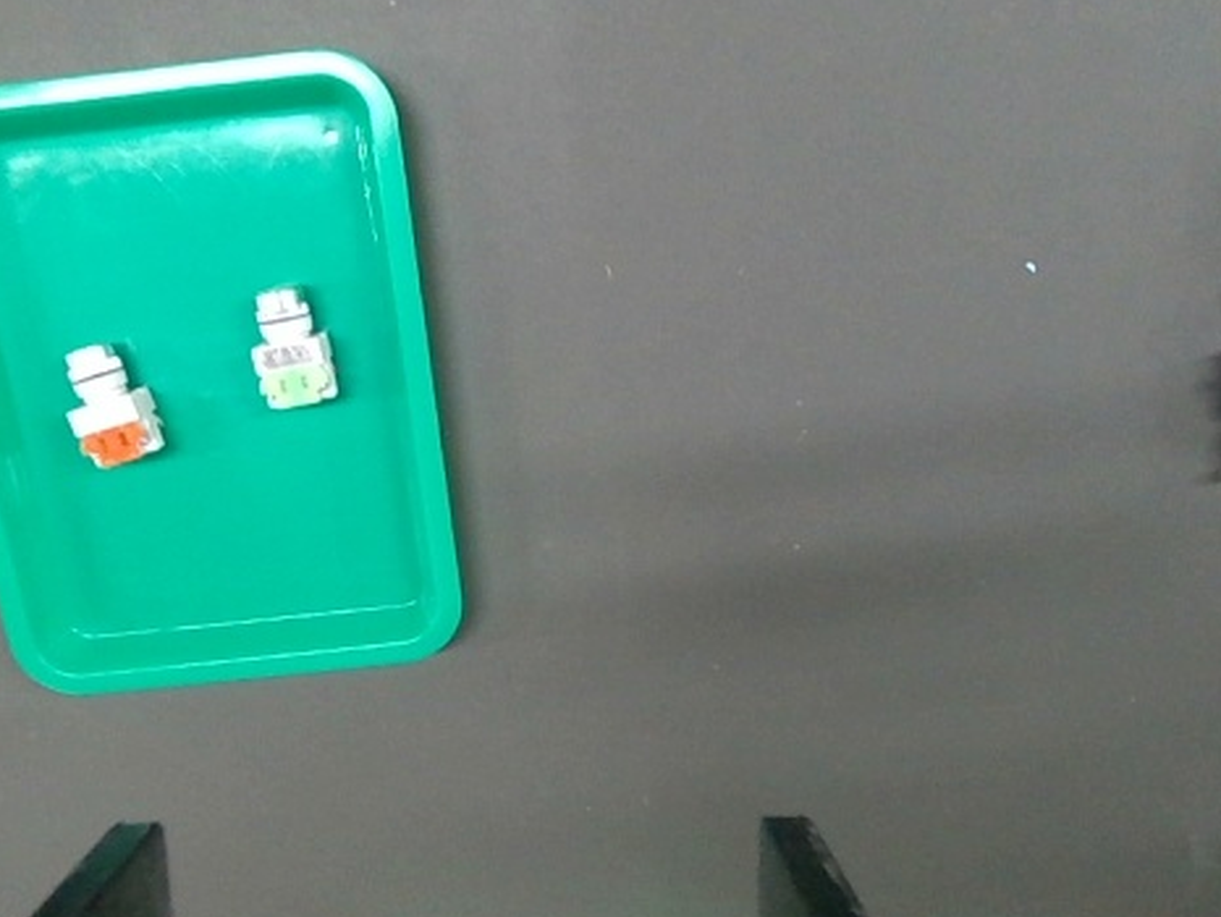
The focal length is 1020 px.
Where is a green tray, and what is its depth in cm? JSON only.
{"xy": [119, 210], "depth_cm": 54.2}
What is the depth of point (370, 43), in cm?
52.2
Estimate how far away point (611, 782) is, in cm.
64.8
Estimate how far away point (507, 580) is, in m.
0.608
